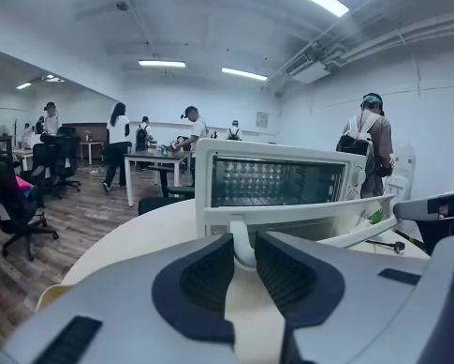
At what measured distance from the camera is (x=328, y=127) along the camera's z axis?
2.561 metres

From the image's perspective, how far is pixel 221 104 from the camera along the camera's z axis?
13.494 feet

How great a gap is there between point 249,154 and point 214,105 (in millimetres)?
4542

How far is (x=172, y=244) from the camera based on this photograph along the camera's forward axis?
36.2 centimetres

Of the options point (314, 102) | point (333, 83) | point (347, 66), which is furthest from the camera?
point (314, 102)

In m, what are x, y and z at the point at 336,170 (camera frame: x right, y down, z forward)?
(0.280, -0.024, 0.300)

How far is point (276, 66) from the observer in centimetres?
301.2

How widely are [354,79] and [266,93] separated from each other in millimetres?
2954

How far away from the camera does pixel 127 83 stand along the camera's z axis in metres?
3.342

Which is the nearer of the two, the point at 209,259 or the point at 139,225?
the point at 209,259

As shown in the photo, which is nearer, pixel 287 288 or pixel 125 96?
pixel 287 288

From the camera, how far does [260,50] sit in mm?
2505

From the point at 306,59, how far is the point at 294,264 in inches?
137.56

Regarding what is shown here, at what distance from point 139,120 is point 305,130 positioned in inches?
195.07

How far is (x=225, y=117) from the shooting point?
428.9 cm

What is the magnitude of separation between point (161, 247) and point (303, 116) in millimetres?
4305

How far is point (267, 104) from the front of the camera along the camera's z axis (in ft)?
14.257

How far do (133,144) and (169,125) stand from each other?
1.376 m

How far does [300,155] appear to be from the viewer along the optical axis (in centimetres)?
24.3

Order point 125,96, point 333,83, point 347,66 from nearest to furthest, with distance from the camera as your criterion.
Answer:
point 347,66 → point 333,83 → point 125,96

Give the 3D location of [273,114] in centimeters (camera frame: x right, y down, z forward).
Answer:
(165.6, -238.9, 451.3)

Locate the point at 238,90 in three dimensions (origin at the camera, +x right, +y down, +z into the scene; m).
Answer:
(0.319, -2.964, 4.016)

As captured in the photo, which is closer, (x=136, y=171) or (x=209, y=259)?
(x=209, y=259)
